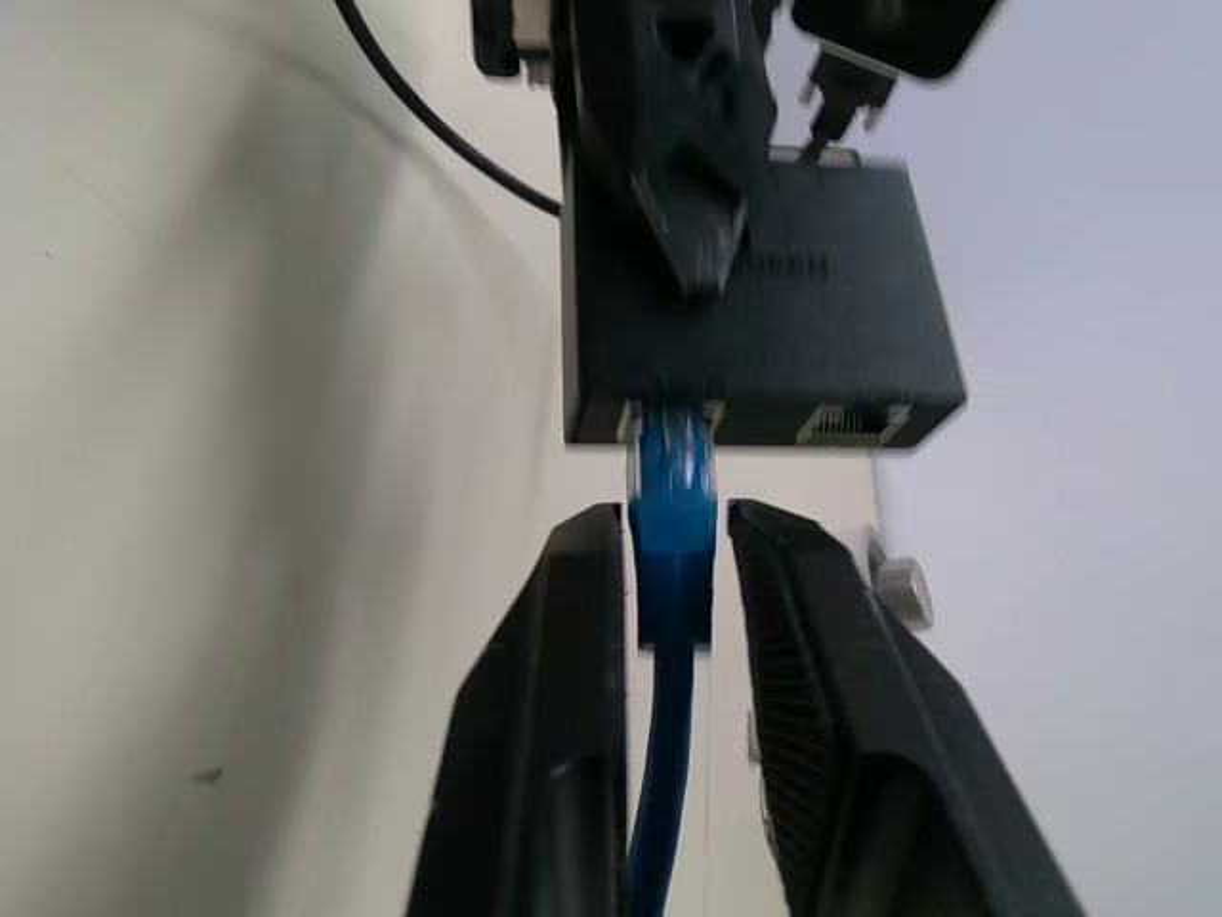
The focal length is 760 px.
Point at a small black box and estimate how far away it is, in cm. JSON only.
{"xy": [825, 348], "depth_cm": 10.9}
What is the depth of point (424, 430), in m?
0.243
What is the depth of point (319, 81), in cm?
24.4
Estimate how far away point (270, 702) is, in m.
0.173
